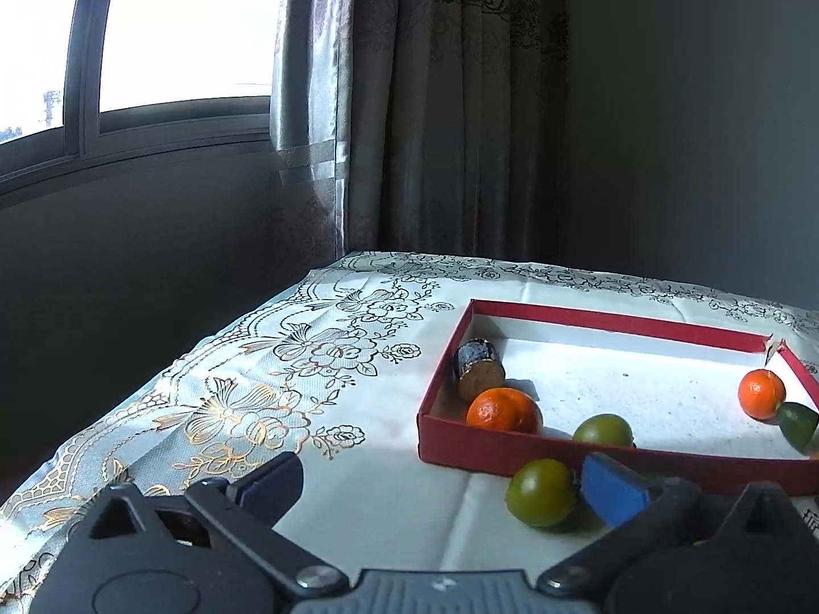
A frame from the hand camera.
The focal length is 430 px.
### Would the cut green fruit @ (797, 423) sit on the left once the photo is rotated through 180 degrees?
yes

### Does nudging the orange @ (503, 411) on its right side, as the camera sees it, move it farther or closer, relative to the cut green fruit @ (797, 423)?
farther

